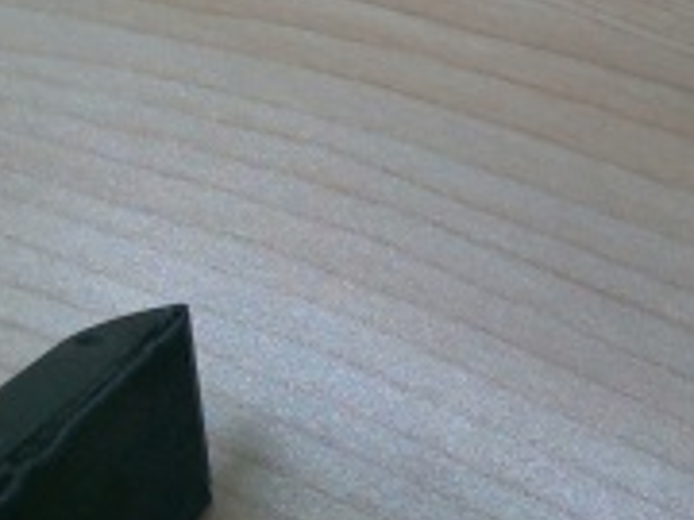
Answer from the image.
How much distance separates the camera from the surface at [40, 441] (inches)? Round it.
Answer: 3 in.
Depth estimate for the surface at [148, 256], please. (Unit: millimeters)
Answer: Depth: 123 mm.
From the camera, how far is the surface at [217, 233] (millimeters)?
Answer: The surface at [217, 233] sits about 123 mm away.
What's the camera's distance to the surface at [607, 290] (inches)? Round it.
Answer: 4 in or so.
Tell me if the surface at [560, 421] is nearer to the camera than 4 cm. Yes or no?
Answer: no
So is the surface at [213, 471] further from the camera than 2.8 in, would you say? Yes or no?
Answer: yes
